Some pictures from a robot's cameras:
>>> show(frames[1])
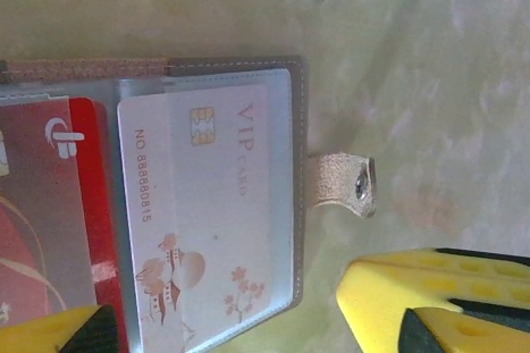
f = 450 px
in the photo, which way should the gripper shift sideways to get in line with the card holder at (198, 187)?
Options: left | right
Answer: left
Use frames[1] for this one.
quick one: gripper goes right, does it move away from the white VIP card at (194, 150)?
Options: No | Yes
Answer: Yes
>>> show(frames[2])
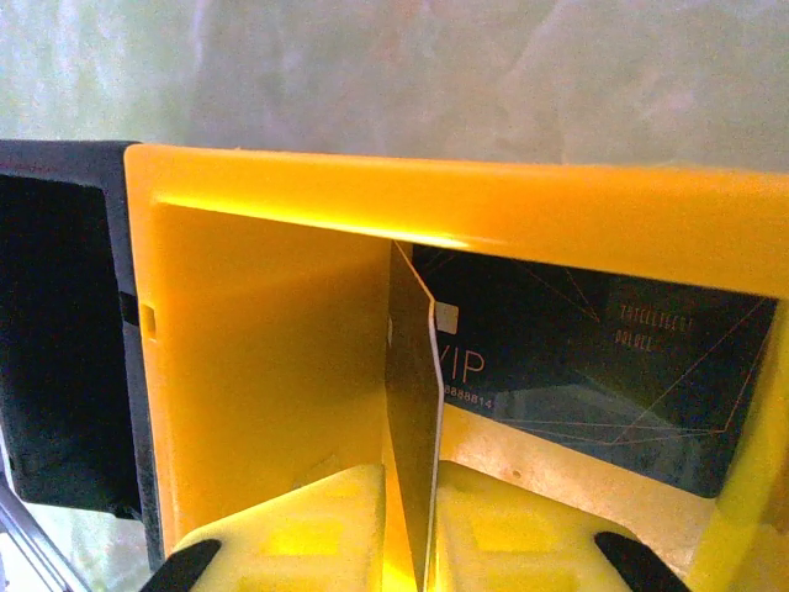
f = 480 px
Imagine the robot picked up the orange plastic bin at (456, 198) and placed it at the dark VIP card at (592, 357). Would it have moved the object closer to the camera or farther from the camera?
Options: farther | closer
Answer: farther
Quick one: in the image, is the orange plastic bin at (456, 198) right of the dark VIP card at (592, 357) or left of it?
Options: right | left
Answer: left
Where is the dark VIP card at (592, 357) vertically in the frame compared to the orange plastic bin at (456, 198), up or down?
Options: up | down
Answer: down
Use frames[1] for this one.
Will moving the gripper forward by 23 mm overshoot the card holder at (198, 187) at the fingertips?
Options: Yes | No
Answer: No
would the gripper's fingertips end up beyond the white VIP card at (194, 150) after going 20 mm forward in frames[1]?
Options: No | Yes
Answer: No
